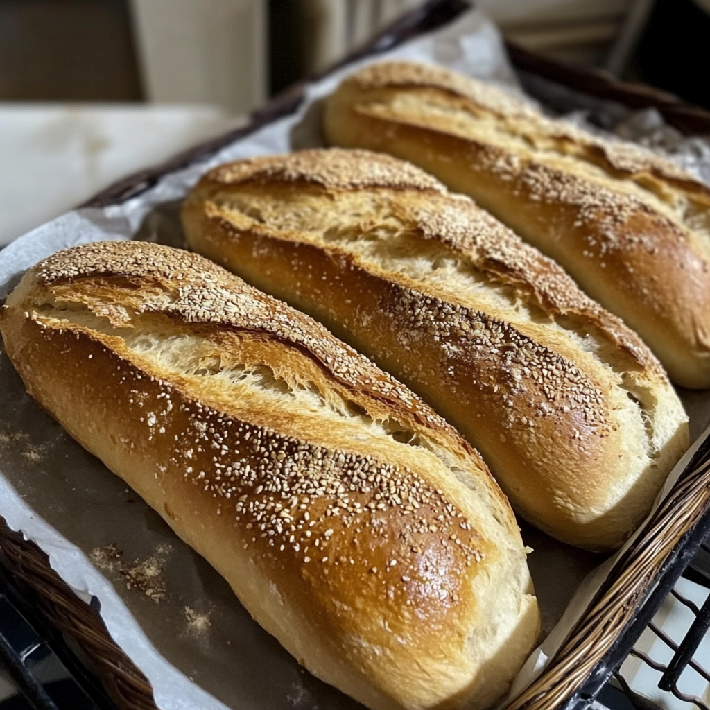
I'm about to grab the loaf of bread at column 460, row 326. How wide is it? 85 millimeters
